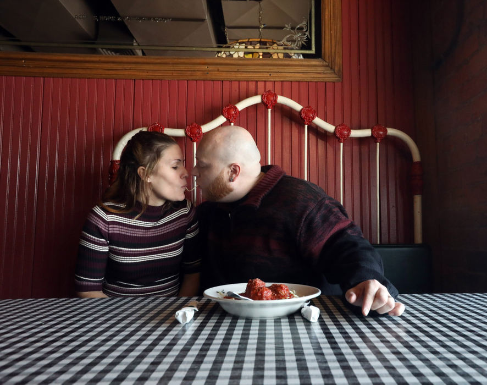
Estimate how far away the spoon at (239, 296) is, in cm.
79.0
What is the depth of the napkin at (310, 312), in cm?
74.9
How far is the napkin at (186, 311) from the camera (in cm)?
74.4
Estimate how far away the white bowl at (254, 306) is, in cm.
74.9
